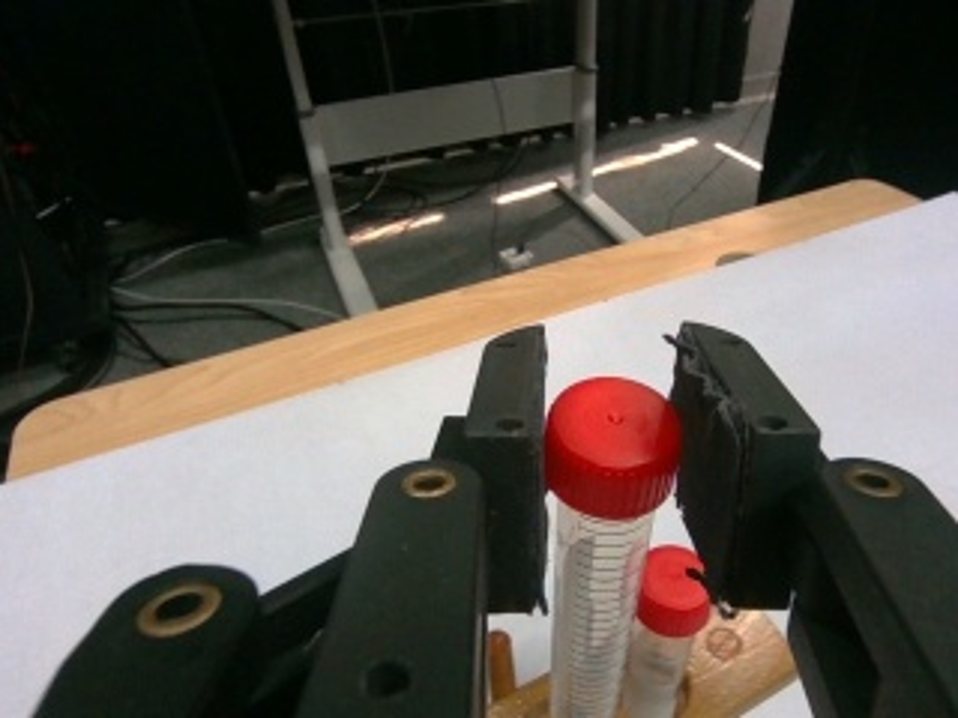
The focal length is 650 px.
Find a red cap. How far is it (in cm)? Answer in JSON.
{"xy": [672, 593], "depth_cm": 15.9}
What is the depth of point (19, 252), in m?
1.187
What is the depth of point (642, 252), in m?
0.587
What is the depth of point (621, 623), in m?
0.112
